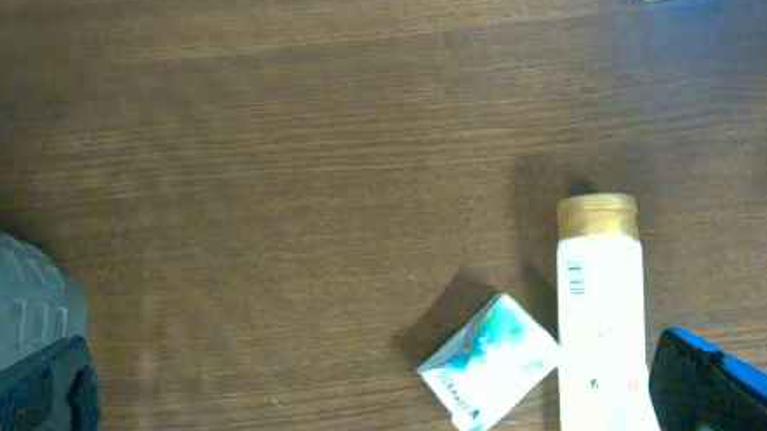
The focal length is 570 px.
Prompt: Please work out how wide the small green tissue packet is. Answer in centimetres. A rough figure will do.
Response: 5

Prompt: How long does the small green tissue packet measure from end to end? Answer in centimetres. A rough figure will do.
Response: 7

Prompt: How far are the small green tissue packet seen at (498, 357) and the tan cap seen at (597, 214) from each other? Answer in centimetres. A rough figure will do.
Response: 11

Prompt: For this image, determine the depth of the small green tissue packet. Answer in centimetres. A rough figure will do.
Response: 33

